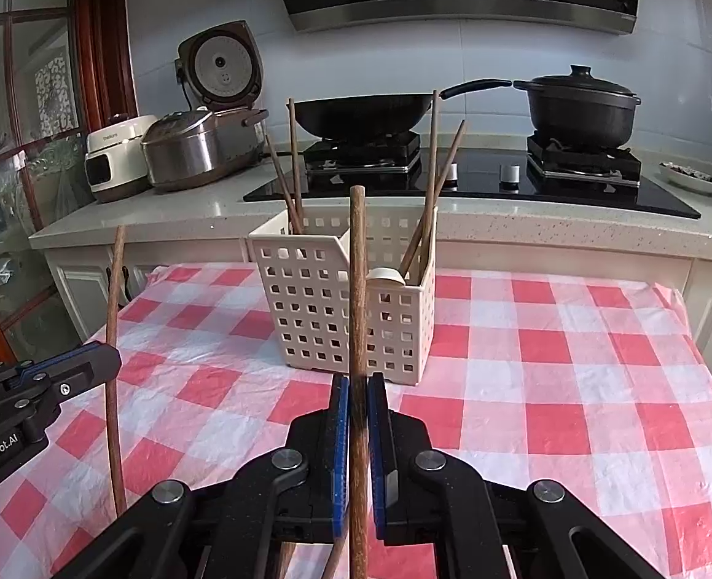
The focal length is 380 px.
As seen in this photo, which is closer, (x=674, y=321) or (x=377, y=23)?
(x=674, y=321)

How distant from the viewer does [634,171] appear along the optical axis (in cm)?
54.5

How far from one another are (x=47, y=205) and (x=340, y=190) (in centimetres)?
132.4

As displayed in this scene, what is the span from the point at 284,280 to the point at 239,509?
0.271m

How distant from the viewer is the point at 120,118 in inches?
34.51

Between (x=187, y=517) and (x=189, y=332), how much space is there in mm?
439

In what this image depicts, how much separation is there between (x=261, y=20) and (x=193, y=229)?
0.774 metres

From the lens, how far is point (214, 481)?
26.1cm

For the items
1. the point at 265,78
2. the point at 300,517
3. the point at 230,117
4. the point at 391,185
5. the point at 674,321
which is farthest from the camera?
the point at 265,78

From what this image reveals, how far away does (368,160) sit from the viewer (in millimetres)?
710

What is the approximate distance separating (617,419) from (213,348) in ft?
1.419

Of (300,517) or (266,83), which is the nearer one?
(300,517)

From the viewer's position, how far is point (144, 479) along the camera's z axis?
261 millimetres

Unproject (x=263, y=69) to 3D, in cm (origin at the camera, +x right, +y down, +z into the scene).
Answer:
(-28.2, -67.3, 99.5)

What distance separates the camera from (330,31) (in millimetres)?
894

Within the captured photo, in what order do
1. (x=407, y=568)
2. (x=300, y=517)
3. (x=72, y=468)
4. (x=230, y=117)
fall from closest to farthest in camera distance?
(x=300, y=517)
(x=407, y=568)
(x=72, y=468)
(x=230, y=117)

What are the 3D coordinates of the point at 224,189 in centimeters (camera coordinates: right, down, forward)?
(-28.3, -21.6, 76.5)

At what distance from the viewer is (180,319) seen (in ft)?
1.601

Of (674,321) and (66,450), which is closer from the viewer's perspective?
(66,450)

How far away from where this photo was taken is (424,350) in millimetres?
335

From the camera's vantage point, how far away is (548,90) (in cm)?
55.4

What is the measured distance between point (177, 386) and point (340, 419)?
33.8cm

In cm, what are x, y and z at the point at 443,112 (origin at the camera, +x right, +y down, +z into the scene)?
(23.9, -48.7, 94.5)
